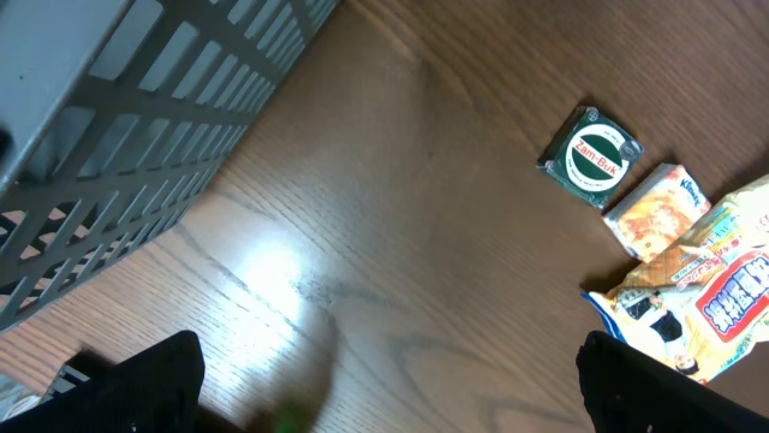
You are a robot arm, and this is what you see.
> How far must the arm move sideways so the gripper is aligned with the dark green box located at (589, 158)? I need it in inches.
In the left-right direction, the dark green box located at (589, 158) is displaced from the claw by 6.7in to the right.
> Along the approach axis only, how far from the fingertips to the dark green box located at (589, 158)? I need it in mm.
Looking down the gripper's axis, the fingertips are behind the dark green box located at (589, 158) by 246mm.
